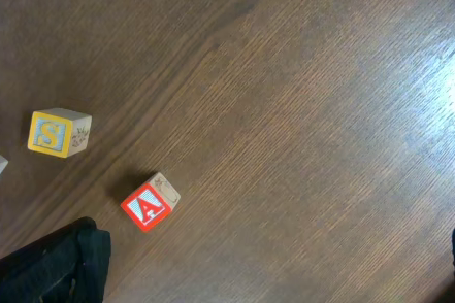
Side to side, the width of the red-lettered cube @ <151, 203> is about 38 mm.
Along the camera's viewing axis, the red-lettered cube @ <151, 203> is 262 mm out.
